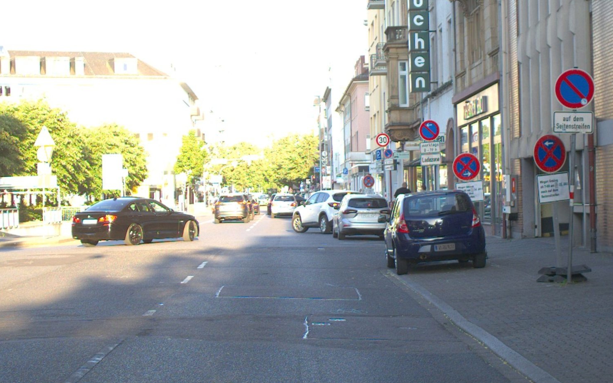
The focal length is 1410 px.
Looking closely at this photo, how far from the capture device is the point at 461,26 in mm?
51871

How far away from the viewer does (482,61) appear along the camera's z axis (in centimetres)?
4598

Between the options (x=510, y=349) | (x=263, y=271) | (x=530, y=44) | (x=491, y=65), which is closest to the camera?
(x=510, y=349)

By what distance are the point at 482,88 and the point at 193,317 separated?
2875cm

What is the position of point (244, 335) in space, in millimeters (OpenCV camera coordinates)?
(-679, 1570, 15369)

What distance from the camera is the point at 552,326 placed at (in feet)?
52.2

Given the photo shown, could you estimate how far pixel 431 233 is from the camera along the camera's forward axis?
25.9m

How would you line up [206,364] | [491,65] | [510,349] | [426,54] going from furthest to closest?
[426,54] > [491,65] > [510,349] > [206,364]

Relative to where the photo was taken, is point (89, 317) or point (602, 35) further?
point (602, 35)

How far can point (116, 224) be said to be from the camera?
41412 mm

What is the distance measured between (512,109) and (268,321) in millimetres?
23925

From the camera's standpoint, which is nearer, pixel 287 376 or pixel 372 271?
pixel 287 376

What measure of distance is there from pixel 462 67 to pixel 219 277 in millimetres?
28341

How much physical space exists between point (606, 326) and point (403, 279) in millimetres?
10430

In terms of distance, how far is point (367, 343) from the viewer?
14.7m

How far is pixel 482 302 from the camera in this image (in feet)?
64.3

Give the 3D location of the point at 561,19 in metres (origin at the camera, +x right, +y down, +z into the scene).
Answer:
(5.73, -3.83, 31.73)

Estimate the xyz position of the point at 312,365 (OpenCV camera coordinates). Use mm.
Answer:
(56, 1564, 12756)

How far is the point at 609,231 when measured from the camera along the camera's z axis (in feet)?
91.4

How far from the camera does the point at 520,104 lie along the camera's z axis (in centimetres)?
3847

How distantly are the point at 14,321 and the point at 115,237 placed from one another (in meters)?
24.9

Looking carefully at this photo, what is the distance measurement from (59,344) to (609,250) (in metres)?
16.5

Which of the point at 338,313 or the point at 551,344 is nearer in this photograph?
the point at 551,344
